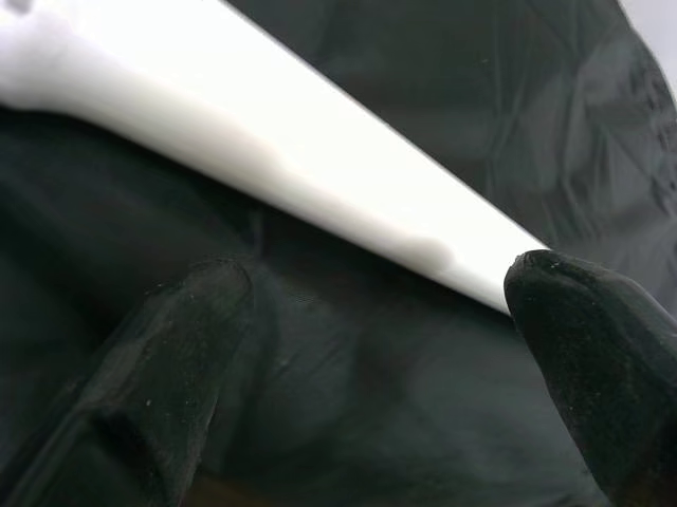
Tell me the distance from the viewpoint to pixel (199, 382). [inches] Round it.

approximately 3 in

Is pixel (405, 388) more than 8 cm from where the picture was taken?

yes

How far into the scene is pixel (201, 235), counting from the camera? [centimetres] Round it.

approximately 11 cm

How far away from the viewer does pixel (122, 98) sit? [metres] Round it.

approximately 0.09 m

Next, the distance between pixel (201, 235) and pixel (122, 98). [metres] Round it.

approximately 0.04 m

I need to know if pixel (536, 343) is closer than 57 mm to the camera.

no

